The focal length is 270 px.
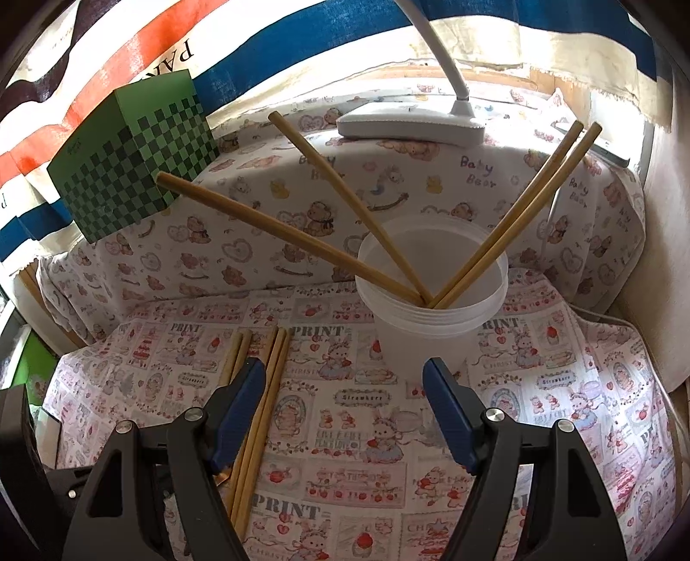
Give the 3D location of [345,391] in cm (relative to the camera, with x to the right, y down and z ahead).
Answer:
(0.1, 8.4, 21.2)

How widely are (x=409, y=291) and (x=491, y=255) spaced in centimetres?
6.2

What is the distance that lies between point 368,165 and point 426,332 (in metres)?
0.143

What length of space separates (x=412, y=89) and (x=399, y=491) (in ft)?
1.281

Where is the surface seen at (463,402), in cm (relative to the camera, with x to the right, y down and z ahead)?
(4.1, 3.8, 8.0)

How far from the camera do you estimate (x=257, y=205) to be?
23.0 cm

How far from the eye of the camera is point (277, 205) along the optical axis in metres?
0.228

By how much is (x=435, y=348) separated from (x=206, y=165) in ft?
1.013

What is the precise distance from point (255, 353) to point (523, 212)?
0.847 ft

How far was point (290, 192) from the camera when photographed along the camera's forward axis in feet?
0.717

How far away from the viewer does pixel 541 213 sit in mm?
209

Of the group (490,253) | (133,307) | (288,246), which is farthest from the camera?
(133,307)

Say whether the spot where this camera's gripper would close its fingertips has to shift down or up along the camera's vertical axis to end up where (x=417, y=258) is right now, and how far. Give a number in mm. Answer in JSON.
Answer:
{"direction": "up", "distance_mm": 63}

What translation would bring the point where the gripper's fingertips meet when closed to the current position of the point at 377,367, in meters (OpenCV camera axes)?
(0.028, 0.029, 0.094)

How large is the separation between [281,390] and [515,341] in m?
0.221

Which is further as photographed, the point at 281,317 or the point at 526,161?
the point at 281,317

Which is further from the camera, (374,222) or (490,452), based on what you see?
(374,222)

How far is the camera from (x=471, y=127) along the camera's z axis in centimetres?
15.7

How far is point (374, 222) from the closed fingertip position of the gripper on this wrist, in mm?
96

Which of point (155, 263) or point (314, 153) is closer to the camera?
point (314, 153)

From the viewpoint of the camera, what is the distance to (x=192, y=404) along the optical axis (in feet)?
0.714

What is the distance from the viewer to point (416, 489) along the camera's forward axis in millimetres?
144

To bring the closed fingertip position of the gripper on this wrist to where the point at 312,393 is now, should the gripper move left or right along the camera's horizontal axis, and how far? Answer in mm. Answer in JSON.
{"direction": "left", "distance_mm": 29}

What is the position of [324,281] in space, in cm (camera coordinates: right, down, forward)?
(-2.3, -1.2, 30.1)

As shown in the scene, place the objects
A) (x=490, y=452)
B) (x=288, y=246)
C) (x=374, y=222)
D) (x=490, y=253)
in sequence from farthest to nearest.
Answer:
1. (x=288, y=246)
2. (x=374, y=222)
3. (x=490, y=253)
4. (x=490, y=452)

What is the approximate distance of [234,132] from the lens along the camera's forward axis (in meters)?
0.270

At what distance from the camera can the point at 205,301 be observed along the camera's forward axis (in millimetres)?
317
